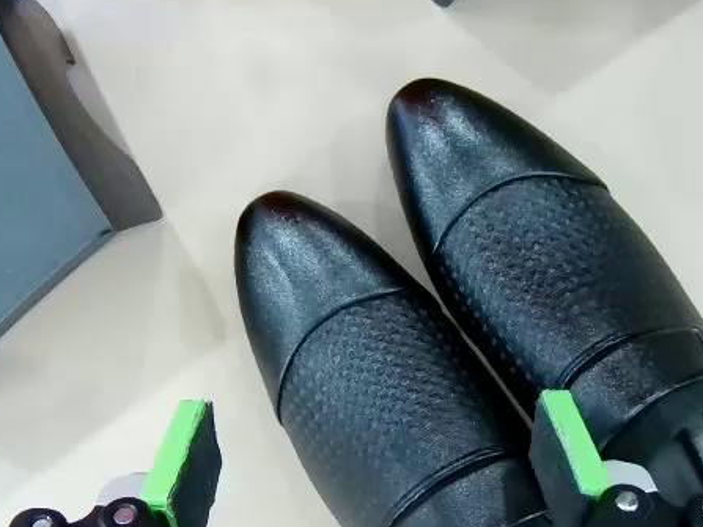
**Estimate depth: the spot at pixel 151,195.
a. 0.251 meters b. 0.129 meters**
a

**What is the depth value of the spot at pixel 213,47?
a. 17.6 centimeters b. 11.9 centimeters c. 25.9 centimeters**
c

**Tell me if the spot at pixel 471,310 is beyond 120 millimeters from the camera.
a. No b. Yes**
b

